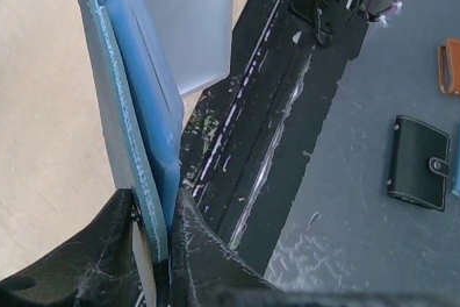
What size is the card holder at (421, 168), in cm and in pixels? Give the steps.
Real span ≈ 10.6 cm
Edge pixels: (414, 203), (425, 122)
Apparent span = √((425 - 414)² + (203 - 122)²) = 82 px
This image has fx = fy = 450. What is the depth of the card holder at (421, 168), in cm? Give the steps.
Depth = focal length · real span / apparent span = 450 · 10.6 / 82 = 58.2 cm
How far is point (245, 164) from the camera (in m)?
0.513
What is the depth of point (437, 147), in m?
0.575
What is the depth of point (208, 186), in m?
0.495
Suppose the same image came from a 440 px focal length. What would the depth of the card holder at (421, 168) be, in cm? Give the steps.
Depth = focal length · real span / apparent span = 440 · 10.6 / 82 = 56.9 cm
